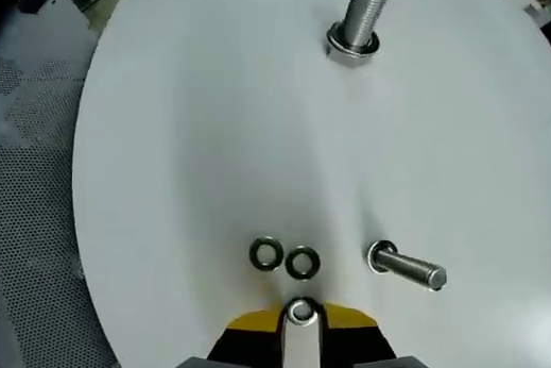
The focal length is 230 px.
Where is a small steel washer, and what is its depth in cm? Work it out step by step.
Position in the image: (264, 240)
Edge pixels: (248, 253), (283, 253)
Apparent size = 283 - 248 = 35 px
True size ~ 1.9 cm
Depth = focal length * true size / apparent size = 230 * 1.9 / 35 = 12.5 cm
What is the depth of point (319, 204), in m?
0.124
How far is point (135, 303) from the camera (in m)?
0.119
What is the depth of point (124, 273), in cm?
11.9
